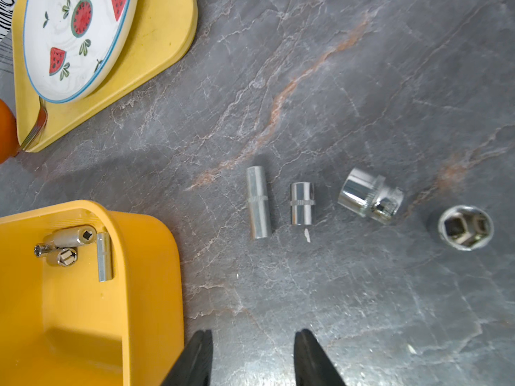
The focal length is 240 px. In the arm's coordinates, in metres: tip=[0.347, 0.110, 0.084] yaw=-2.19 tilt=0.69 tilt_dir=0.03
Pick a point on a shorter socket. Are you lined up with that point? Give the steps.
Shorter socket: at (302, 202)
Where the gripper would land if it went straight down: (303, 294)
Offset right in the picture ≈ 0.004 m
Offset up in the picture ≈ 0.057 m
Picture right, in the arm's axes = (cos(yaw), sin(yaw)) = (cos(-2.19), sin(-2.19)) = (-0.580, -0.814)
Picture up, in the arm's axes = (-sin(yaw), cos(yaw)) = (0.814, -0.580)
Move = offset right * picture right + offset up * picture up = 0.004 * (-0.580, -0.814) + 0.057 * (0.814, -0.580) = (0.044, -0.036) m
Goal = tip + move = (0.347, 0.110) + (0.044, -0.036) = (0.391, 0.074) m
Length of the move = sqrt(0.044^2 + (-0.036)^2) = 0.057 m
Lined up (within 0.02 m)? 0.057 >= 0.02, so no
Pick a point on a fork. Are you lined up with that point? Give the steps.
Fork: at (43, 116)
Where the gripper would land if it went straight down: (303, 294)
Offset right in the picture ≈ -0.343 m
Offset up in the picture ≈ 0.175 m
Picture right, in the arm's axes = (cos(yaw), sin(yaw)) = (cos(-2.19), sin(-2.19)) = (-0.580, -0.814)
Picture up, in the arm's axes = (-sin(yaw), cos(yaw)) = (0.814, -0.580)
Move = offset right * picture right + offset up * picture up = -0.343 * (-0.580, -0.814) + 0.175 * (0.814, -0.580) = (0.341, 0.178) m
Goal = tip + move = (0.347, 0.110) + (0.341, 0.178) = (0.688, 0.288) m
Length of the move = sqrt(0.341^2 + 0.178^2) = 0.385 m
Lined up (within 0.02 m)? 0.385 >= 0.02, so no
